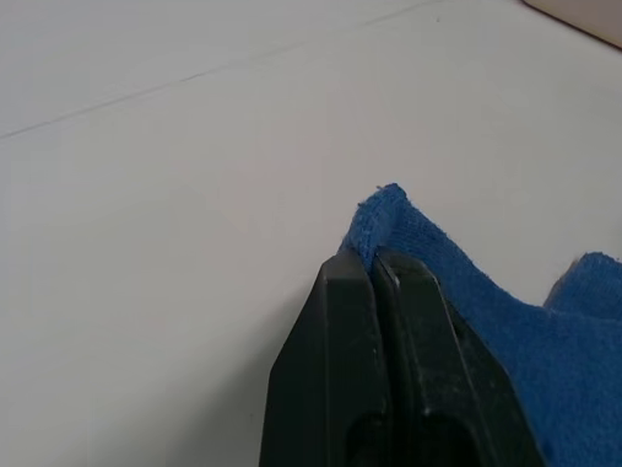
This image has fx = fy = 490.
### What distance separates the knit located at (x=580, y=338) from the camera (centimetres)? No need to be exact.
14 centimetres

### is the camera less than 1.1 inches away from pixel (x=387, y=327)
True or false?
False

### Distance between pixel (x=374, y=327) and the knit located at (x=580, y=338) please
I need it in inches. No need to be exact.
4 inches

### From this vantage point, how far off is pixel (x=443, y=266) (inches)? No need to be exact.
6 inches

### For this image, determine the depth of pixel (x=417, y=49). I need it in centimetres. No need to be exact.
31 centimetres

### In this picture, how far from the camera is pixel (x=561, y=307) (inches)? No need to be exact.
6 inches

